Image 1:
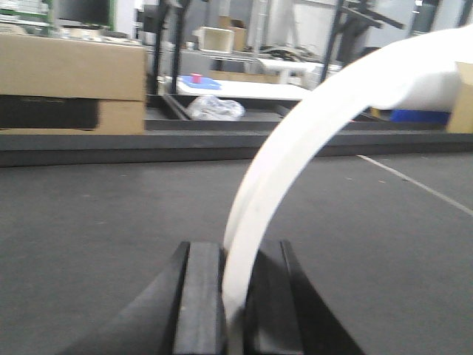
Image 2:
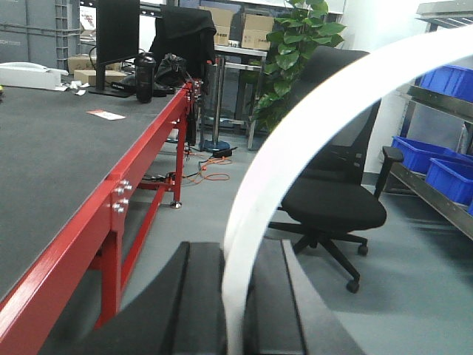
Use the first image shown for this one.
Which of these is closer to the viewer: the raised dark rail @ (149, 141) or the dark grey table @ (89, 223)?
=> the dark grey table
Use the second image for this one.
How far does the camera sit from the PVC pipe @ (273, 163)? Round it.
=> 0.08 m
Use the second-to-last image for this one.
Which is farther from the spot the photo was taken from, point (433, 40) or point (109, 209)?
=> point (109, 209)
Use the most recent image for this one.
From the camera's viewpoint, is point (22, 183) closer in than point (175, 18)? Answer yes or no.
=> yes
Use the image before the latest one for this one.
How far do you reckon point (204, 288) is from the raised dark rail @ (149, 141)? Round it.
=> 0.86 m
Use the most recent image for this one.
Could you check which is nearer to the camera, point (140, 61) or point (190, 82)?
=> point (140, 61)
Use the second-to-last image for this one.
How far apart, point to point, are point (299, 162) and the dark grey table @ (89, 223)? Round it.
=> 0.66 m
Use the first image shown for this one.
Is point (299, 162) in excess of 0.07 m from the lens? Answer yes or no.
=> yes
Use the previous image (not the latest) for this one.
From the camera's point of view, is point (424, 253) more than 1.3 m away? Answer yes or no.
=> no
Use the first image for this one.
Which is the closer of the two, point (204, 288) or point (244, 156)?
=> point (204, 288)
